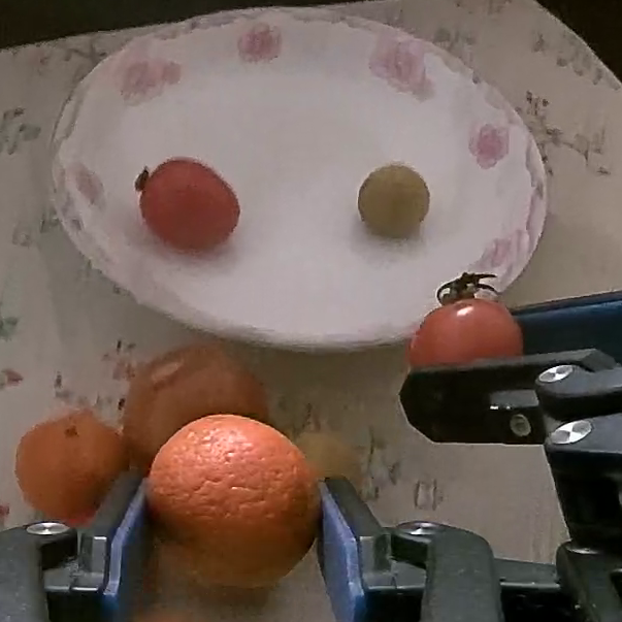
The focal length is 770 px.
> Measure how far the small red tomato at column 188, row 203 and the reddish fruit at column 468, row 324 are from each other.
Around 11.8 centimeters.
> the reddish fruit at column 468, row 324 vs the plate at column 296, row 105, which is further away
The plate is further away.
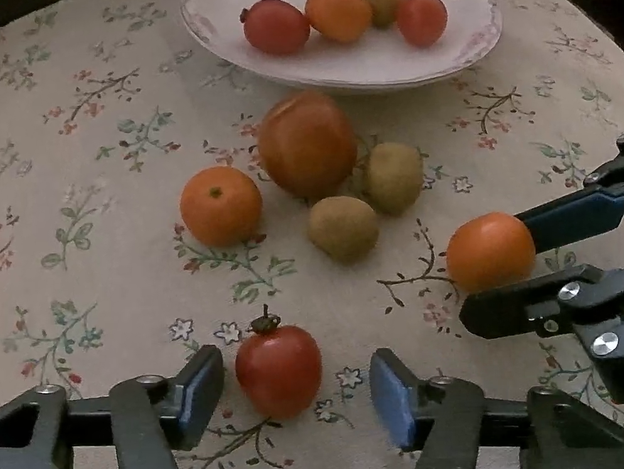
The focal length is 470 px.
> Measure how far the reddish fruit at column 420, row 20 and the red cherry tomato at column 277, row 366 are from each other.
Around 19.7 centimeters.
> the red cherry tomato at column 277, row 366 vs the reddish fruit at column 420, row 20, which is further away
The reddish fruit is further away.
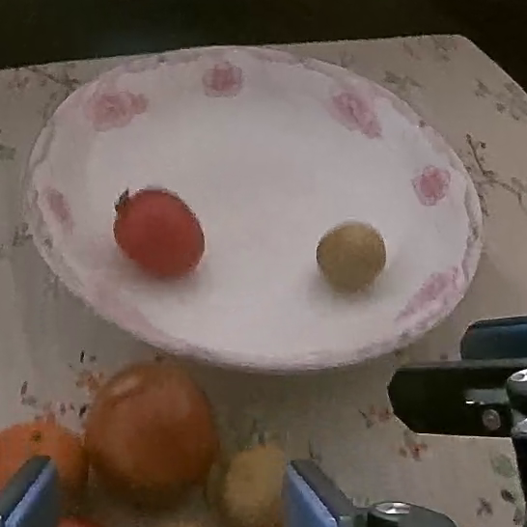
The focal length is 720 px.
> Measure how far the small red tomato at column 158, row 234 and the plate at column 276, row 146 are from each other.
Around 9.6 centimeters.
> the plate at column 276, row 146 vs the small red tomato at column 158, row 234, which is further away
The plate is further away.
